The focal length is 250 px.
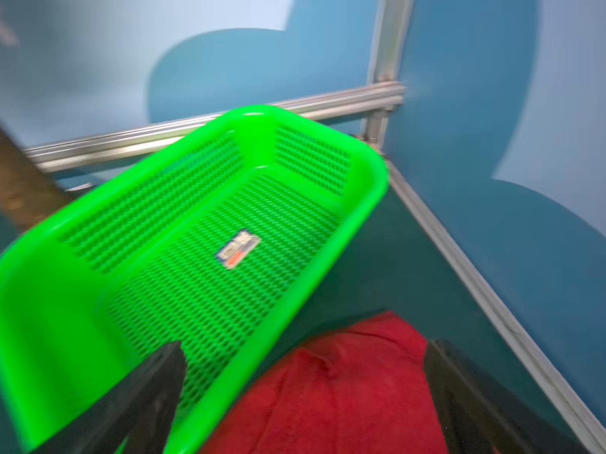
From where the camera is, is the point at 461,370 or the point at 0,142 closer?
the point at 461,370

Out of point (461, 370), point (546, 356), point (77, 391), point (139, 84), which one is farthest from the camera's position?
point (139, 84)

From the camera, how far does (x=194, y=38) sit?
0.355 m

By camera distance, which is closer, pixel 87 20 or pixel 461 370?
pixel 461 370

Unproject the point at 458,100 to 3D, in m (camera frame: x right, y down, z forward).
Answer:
(0.207, -0.157, 0.339)

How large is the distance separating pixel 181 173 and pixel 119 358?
0.212 m

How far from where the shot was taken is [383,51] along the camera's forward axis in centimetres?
42.7

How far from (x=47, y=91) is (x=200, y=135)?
22.6cm

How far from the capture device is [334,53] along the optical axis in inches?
16.73

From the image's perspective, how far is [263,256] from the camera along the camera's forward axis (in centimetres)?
33.4

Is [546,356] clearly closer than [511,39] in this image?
No

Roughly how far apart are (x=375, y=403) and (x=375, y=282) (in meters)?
0.128

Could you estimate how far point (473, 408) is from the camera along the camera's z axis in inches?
2.68

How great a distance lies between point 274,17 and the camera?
1.204ft

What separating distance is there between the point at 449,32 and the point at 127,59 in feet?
1.438

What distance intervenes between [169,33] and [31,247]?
11.74 inches

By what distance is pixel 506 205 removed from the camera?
0.312m

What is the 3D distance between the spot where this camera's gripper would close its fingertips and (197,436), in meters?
0.129

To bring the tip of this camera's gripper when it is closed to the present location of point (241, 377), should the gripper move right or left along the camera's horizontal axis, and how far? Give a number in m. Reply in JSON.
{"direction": "left", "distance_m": 0.043}

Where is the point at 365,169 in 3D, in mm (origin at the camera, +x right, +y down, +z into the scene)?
(78, -68, 319)

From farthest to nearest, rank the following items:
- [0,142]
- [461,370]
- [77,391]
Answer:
1. [0,142]
2. [77,391]
3. [461,370]

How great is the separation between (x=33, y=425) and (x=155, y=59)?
400 millimetres

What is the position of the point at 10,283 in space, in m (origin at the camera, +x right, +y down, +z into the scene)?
(-0.269, 0.049, 0.230)

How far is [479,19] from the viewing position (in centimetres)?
28.3

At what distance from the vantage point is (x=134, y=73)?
0.362 meters

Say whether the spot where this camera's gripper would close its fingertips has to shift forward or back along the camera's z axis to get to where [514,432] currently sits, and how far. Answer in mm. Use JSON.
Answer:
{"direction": "back", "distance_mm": 42}

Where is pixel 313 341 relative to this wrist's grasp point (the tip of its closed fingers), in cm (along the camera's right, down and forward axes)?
(1.2, 6.6, 17.9)
